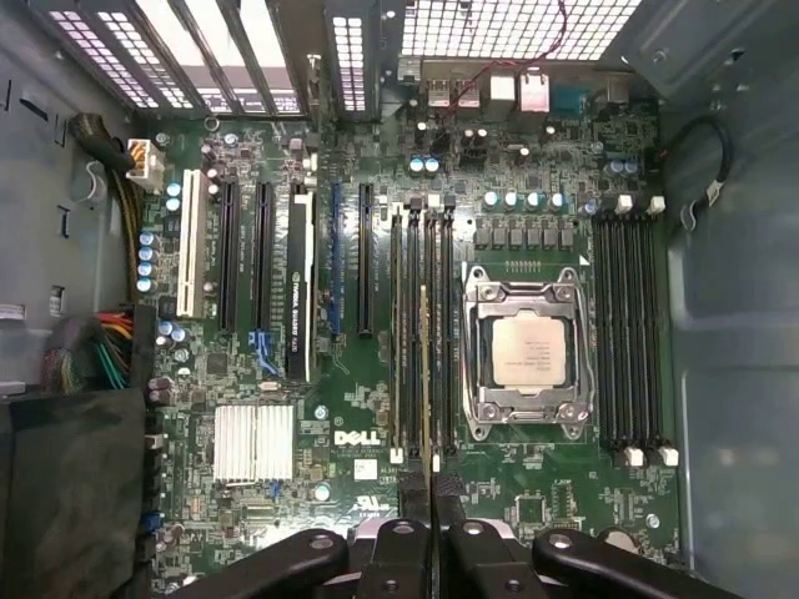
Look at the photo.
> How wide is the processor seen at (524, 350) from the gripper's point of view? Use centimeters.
4.4 cm or so.
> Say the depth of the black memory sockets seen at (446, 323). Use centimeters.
Maybe 29.3 cm.
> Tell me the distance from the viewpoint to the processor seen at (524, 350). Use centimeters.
Roughly 28.9 cm from the viewpoint.
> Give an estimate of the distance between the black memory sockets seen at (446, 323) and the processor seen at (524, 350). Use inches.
Roughly 1.9 in in a straight line.
